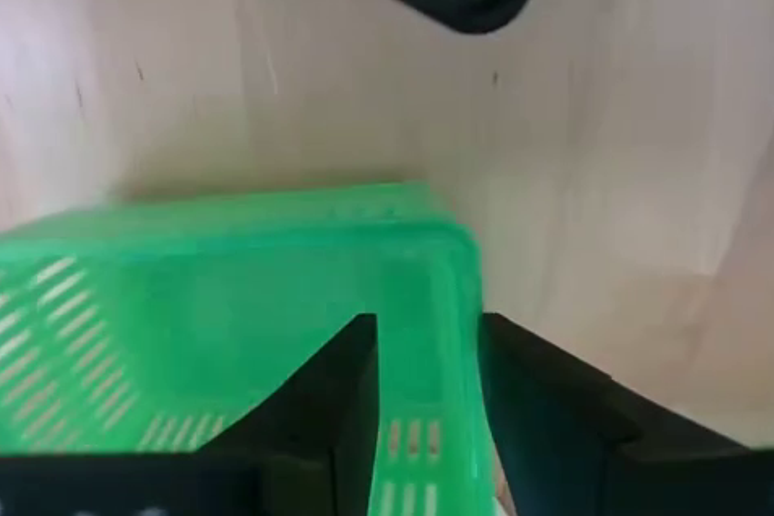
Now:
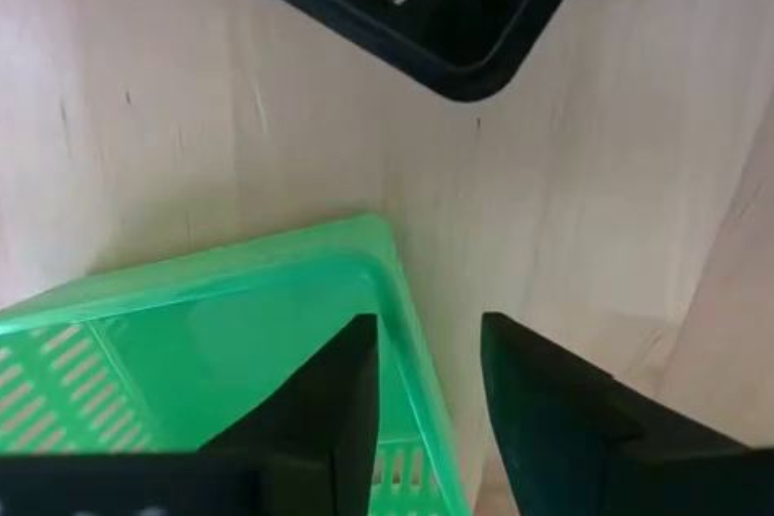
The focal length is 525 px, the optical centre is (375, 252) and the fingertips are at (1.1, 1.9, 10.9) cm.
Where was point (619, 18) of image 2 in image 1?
out of view
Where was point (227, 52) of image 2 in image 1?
[232, 4]
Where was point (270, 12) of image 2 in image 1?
out of view
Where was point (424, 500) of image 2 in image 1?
[443, 471]
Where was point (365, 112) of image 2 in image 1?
[377, 63]
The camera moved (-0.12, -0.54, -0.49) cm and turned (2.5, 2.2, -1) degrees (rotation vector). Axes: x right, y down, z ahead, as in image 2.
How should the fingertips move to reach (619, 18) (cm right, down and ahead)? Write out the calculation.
In image 1: out of view, so can't triangulate
Estimated depth ≈ 12.1 cm
Right of the camera = (x - centre x) * depth / focal length = (619 - 375) * 12.1 / 525 = 5.6 cm
Down from the camera = (y - centre y) * depth / focal length = (18 - 252) * 12.1 / 525 = -5.4 cm
From the fingertips = (right, down, depth) - fingertips = (5.6, -5.4, 12.1) - (1.1, 1.9, 10.9) = (4.5, -7.3, 1.2) cm
Between the fingers? no
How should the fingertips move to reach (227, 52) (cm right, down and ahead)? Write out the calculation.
In image 1: (232, 4)
Lens distortion: small
Corrected for the turn = (232, 4) rotated by (-2.5, -2.2, 1) degrees = (217, 26)
Shift in y = 26 - 52 = -26 px
Pixels from centre = 26 - 252 = -226 px
Depth = (focal length * move down - pixels from centre * move ahead) / shift = (525 * (-0.54) - (-226) * (-0.49)) / (-26) = (-283.5 - 110.74) / (-26) = -394.24 / (-26) = 15.2 cm
Right of the camera = (x - centre x) * depth / focal length = (227 - 375) * 15.2 / 525 = -4.3 cm
Down from the camera = (y - centre y) * depth / focal length = (52 - 252) * 15.2 / 525 = -5.8 cm
From the fingertips = (right, down, depth) - fingertips = (-4.3, -5.8, 15.2) - (1.1, 1.9, 10.9) = (-5.4, -7.7, 4.3) cm
Between the fingers? no
